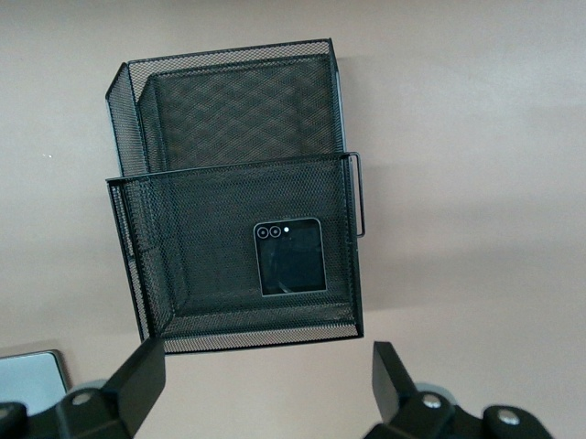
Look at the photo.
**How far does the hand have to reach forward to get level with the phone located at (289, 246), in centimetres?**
approximately 21.9 centimetres

